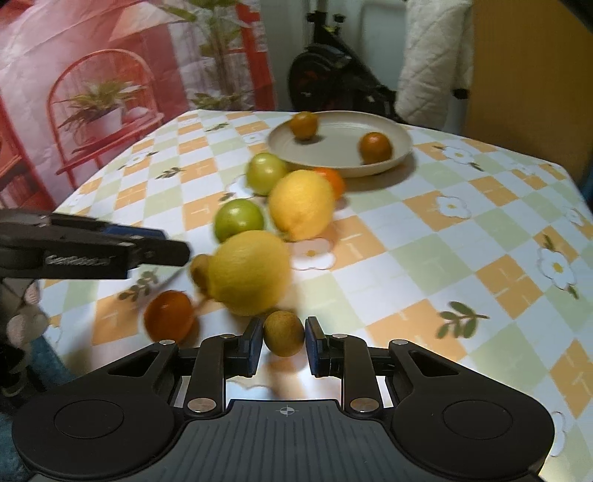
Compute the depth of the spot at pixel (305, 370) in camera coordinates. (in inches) 6.7 in
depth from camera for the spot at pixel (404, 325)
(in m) 0.179 m
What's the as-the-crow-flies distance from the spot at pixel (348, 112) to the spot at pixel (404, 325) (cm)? 35.6 cm
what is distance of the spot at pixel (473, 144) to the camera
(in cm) 35.1 cm
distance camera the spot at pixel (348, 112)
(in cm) 39.4 cm
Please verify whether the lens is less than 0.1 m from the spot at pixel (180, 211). No
